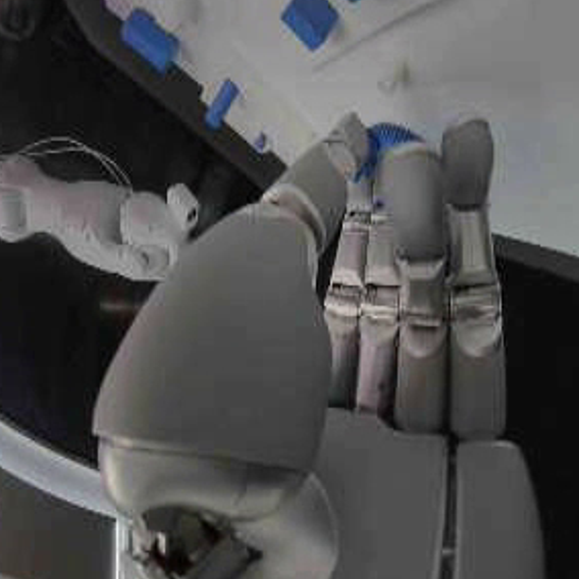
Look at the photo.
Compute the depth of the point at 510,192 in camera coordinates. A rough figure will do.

13 centimeters

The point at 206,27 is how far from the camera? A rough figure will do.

18 centimeters

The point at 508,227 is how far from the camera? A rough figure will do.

15 centimeters

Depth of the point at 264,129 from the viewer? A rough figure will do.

28 centimeters

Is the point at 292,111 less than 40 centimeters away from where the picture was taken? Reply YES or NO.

YES

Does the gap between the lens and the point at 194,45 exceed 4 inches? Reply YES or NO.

YES

